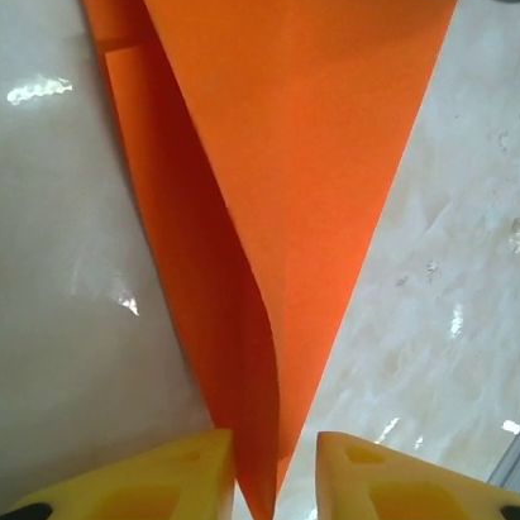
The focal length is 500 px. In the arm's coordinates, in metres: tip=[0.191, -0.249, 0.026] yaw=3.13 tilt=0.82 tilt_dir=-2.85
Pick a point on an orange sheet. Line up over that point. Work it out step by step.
Orange sheet: pixel (268, 85)
Where the gripper would land: (268, 449)
Gap right in the image ≈ 0.006 m
Gap up in the image ≈ 0.067 m
Image right, in the arm's axes = (cos(yaw), sin(yaw)) = (cos(3.13), sin(3.13)) = (-1.000, 0.012)
Image up, in the arm's axes = (-sin(yaw), cos(yaw)) = (-0.012, -1.000)
Move = gap right × image right + gap up × image up = 0.006 × (-1.000, 0.012) + 0.067 × (-0.012, -1.000) = (-0.007, -0.067) m
Goal = tip + move = (0.191, -0.249) + (-0.007, -0.067) = (0.184, -0.316) m
Distance to move = √((-0.007)² + (-0.067)²) = 0.067 m
Lined up to begin with (within 0.02 m)? 0.067 ≥ 0.02, so no
